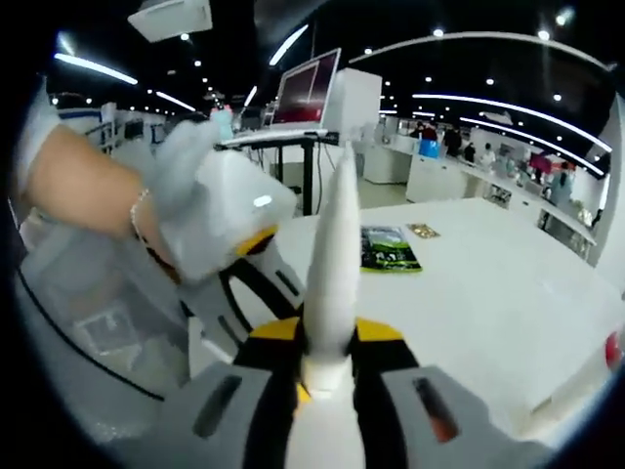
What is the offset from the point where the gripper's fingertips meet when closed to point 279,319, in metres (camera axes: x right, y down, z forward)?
(-0.049, 0.022, 0.032)

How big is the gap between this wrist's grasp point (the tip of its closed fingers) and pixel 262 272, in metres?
0.066

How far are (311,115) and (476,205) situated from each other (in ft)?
2.331

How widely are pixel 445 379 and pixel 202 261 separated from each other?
0.360 feet

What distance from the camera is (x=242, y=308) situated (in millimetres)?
215

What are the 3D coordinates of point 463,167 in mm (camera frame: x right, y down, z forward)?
(1923, -846, 2248)

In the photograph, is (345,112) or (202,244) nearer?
(202,244)

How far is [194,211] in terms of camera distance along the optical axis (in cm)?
7.4

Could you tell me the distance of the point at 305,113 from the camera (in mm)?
499

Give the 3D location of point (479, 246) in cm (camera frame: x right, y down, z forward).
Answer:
(36.0, 4.1, 37.0)

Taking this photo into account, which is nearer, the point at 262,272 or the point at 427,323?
the point at 262,272

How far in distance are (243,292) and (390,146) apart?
352.2cm

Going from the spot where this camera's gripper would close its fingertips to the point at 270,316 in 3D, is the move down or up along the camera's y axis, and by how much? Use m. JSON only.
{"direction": "down", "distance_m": 0.043}

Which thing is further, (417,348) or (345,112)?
(345,112)

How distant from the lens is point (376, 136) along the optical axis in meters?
3.517

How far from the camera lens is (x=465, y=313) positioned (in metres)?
0.210

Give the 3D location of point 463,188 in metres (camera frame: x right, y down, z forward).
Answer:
(1.827, -0.535, 2.188)

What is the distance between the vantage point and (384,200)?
9.113 ft

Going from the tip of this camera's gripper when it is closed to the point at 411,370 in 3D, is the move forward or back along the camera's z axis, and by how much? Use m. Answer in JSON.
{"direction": "back", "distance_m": 0.073}

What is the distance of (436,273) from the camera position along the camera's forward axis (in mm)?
290

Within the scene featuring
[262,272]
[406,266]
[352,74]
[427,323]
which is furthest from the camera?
[352,74]

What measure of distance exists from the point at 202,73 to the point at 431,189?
524.7 centimetres

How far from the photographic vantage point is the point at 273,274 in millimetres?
155

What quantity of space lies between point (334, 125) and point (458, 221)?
14.093ft

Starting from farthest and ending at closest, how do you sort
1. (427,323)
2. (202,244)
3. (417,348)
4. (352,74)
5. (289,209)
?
(352,74) > (427,323) > (417,348) > (289,209) > (202,244)

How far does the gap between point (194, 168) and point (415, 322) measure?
25.1cm

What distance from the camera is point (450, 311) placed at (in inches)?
8.54
